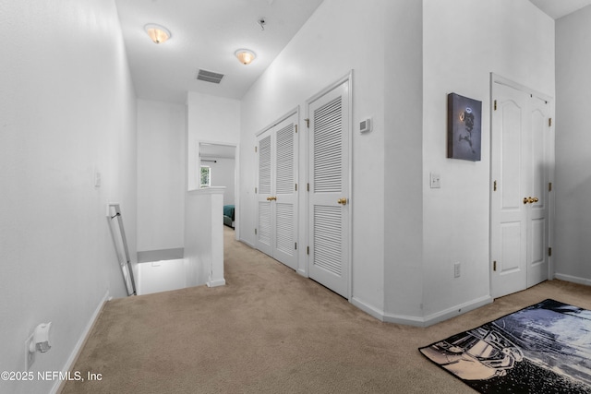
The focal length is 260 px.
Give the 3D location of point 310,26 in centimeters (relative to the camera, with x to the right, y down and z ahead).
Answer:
(18, -202, 305)

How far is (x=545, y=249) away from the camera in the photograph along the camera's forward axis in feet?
9.50

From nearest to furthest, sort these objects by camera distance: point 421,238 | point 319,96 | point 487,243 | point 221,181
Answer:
1. point 421,238
2. point 487,243
3. point 319,96
4. point 221,181

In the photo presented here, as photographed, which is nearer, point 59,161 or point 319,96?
point 59,161

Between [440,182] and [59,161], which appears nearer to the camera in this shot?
[59,161]

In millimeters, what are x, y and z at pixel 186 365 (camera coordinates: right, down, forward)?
(-620, 957, 1463)

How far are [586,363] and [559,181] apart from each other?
2.30 m

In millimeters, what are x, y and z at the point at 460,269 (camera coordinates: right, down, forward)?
(1332, 589, 2088)

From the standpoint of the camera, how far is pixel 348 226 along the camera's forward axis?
2.34 m

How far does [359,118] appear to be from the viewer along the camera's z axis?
7.39 feet

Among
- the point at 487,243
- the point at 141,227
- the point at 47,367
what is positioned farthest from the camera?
the point at 141,227

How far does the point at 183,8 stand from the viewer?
2.94 meters

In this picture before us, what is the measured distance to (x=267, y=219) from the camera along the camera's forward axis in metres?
4.17

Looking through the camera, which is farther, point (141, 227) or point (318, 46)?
point (141, 227)

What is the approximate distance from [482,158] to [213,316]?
2.61 meters

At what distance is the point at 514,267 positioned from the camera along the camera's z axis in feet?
8.38

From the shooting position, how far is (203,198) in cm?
307

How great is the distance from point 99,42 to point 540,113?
4.41 metres

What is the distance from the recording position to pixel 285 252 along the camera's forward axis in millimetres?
3559

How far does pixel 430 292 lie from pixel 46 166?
2.41m

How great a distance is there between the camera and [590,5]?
2.74m

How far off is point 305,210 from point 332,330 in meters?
1.47

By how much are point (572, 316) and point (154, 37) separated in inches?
202
